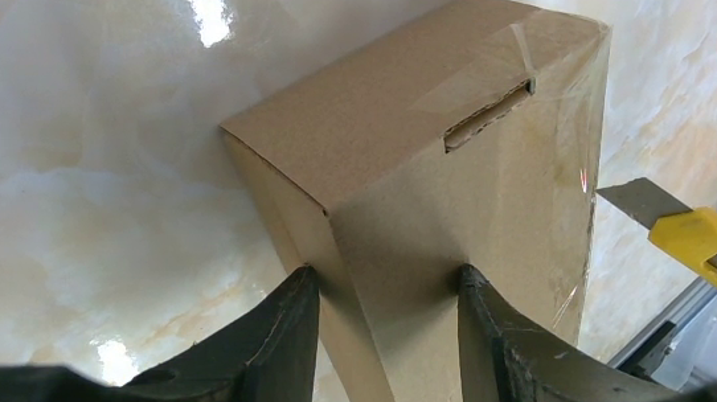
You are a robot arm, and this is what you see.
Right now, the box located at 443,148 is 0.051 m from the gripper tips.
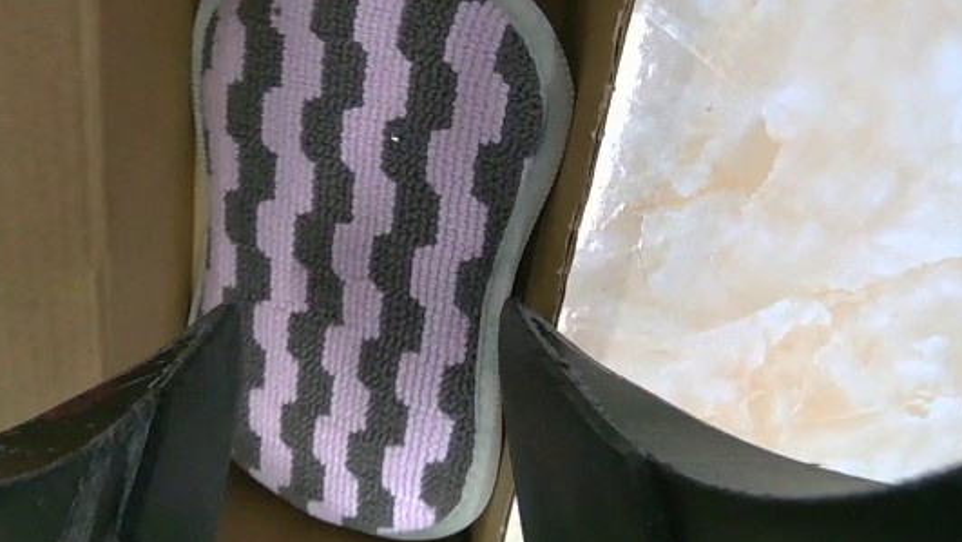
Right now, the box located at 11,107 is 0.079 m from the gripper tips.
